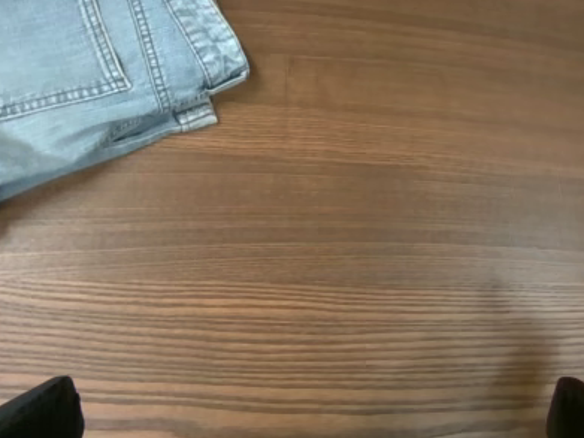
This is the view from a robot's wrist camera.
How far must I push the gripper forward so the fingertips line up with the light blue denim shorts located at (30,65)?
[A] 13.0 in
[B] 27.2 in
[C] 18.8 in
A

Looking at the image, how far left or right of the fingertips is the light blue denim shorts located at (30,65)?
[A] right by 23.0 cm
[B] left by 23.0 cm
B

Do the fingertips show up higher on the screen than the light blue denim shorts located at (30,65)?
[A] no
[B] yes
A

